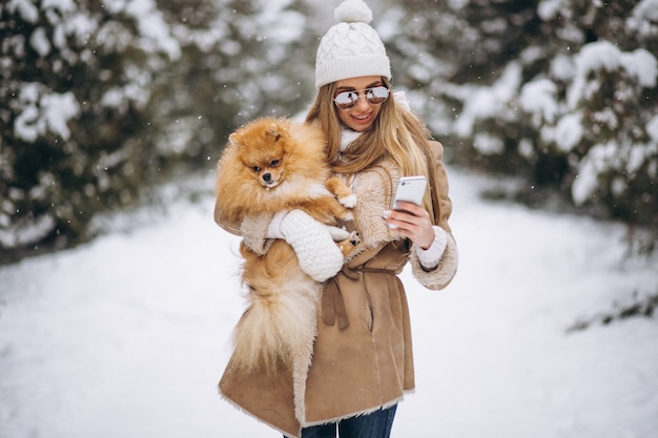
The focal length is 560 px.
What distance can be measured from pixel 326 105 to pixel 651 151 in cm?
433

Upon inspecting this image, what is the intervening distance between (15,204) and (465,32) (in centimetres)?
673

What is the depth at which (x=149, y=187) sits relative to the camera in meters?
8.51

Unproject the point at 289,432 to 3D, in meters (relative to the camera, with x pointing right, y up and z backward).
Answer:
(-0.15, -0.79, -2.07)

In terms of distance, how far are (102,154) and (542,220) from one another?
637 cm

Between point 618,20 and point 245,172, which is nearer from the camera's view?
point 245,172

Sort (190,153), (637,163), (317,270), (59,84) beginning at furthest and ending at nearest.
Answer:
(190,153) > (59,84) > (637,163) > (317,270)

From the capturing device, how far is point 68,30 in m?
6.68

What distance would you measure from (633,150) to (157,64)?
6.08 metres

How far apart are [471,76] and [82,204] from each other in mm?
5998

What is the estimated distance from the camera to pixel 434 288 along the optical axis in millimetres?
2109

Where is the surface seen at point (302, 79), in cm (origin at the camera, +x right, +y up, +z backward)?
(-52, 273, -1093)

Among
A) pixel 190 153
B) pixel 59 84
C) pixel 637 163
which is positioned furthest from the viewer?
pixel 190 153

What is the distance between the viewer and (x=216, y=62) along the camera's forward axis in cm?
944

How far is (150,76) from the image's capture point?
7.81 meters

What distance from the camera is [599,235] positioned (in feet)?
25.1

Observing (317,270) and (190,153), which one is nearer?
(317,270)

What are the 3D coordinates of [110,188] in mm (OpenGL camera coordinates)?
(-2917, 408, -7488)

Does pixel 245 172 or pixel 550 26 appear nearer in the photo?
pixel 245 172

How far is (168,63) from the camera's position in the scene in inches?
316

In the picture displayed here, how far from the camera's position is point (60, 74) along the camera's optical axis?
6.91 metres

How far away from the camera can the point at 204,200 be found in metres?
9.77

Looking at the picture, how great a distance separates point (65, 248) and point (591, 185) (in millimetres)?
6686
